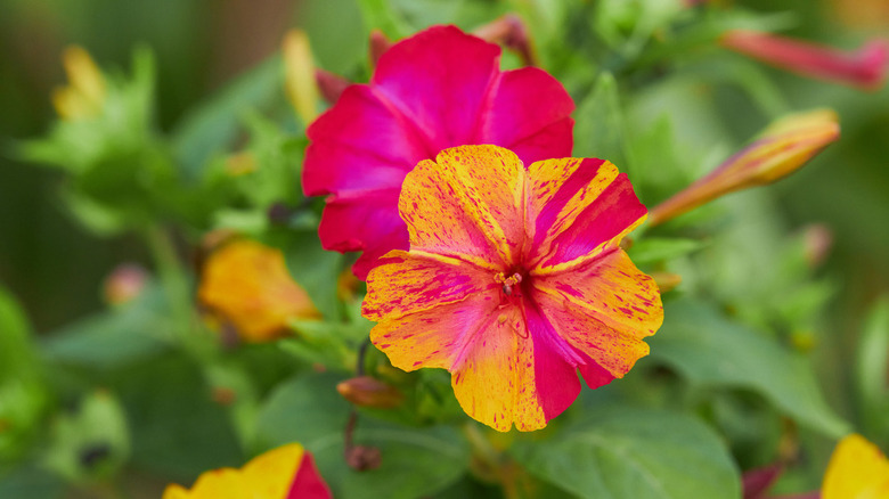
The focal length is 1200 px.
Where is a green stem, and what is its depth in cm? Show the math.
Pixel: (171, 277)
Opposite edges: (155, 226), (186, 334)
Size in pixels = √((186 − 155)² + (334 − 226)²) = 112 px
Real size ≈ 1.6 cm
Depth = focal length × real size / size in pixels = 1200 × 1.6 / 112 = 17.1 cm
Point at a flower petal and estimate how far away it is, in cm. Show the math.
Pixel: (422, 284)
Opposite edges: (368, 291), (490, 276)
Size in pixels = √((490 − 368)² + (291 − 276)²) = 123 px
Real size ≈ 1.0 cm
Depth = focal length × real size / size in pixels = 1200 × 1.0 / 123 = 9.8 cm
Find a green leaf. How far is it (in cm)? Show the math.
Pixel: (741, 362)
Opposite edges: (663, 324), (848, 426)
Size in pixels = √((848 − 663)² + (426 − 324)²) = 211 px
Real size ≈ 2.3 cm
Depth = focal length × real size / size in pixels = 1200 × 2.3 / 211 = 13.1 cm
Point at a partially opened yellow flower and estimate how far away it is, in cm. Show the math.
Pixel: (253, 291)
Opposite edges: (208, 259), (319, 317)
Size in pixels = √((319 − 208)² + (317 − 259)²) = 125 px
Real size ≈ 1.5 cm
Depth = focal length × real size / size in pixels = 1200 × 1.5 / 125 = 14.4 cm
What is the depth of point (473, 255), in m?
0.104
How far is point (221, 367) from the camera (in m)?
0.159
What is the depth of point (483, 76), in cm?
10.9
